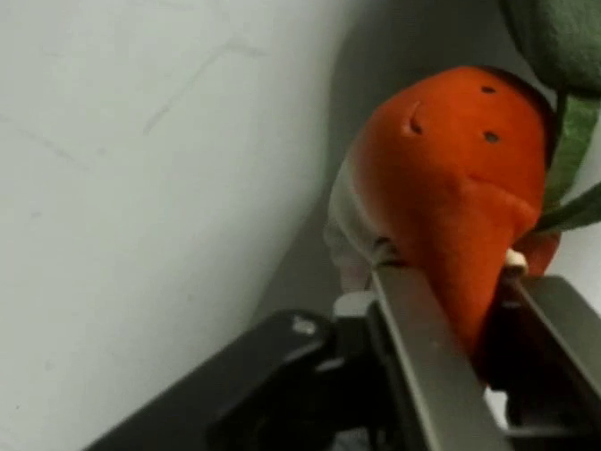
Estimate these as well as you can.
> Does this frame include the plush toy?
Yes
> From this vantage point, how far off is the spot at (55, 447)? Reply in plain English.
The camera is 213 mm from the spot at (55, 447).
